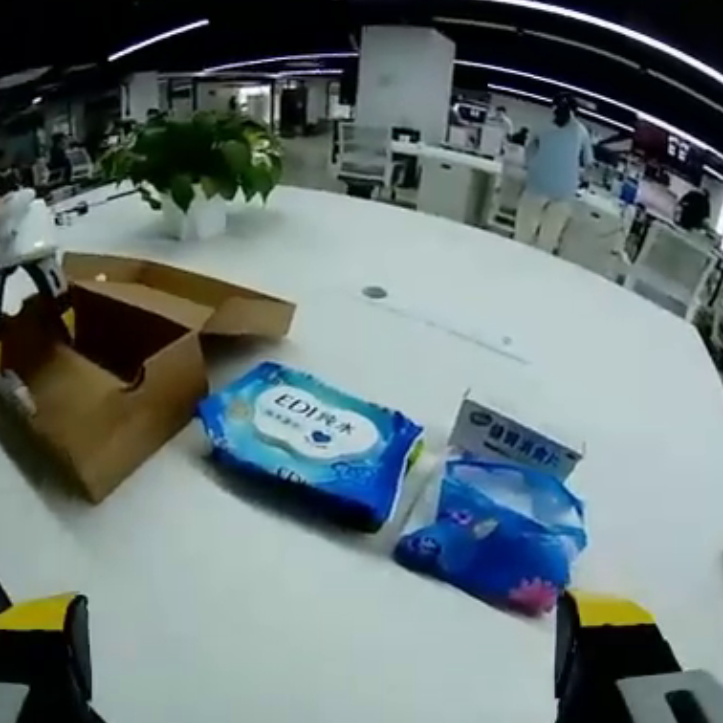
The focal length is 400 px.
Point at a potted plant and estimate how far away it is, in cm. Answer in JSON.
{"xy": [190, 167], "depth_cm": 62.4}
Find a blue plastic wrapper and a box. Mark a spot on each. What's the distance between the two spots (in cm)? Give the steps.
Blue plastic wrapper: at (278, 425), depth ≈ 32.4 cm
Box: at (113, 393), depth ≈ 28.2 cm
Gap across the image ≈ 12.8 cm
Depth gap = 32.4 − 28.2 = 4.2 cm
Total distance = √(gap across the image² + depth gap²) = √(12.8² + 4.2²) = 13.5 cm
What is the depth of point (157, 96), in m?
4.388
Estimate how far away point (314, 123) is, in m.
4.757
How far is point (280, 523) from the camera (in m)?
0.307
